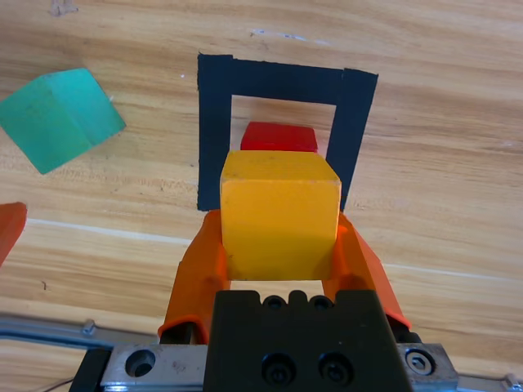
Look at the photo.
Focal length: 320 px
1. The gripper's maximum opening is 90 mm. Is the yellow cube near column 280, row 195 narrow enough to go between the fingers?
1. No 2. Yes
2
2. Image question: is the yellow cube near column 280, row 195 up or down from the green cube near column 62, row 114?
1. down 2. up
1
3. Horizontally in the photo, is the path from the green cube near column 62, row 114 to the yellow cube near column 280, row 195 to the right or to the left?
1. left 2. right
2
